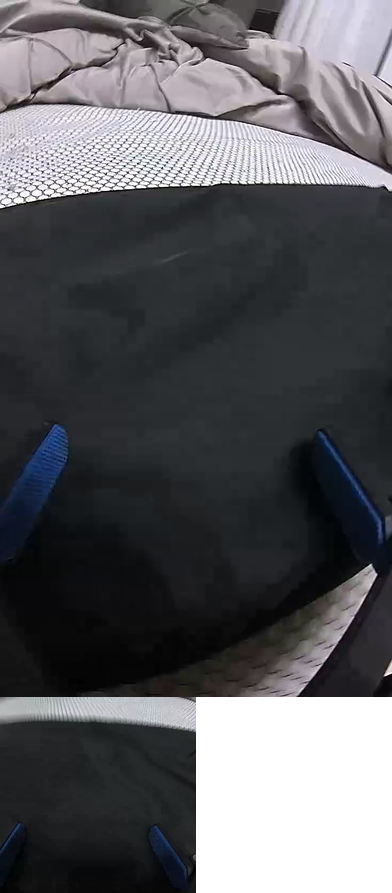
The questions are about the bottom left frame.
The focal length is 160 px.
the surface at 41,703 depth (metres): 0.346
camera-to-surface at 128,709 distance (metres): 0.290
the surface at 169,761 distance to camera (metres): 0.178
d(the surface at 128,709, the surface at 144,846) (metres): 0.285
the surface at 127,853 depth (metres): 0.111
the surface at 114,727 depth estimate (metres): 0.223
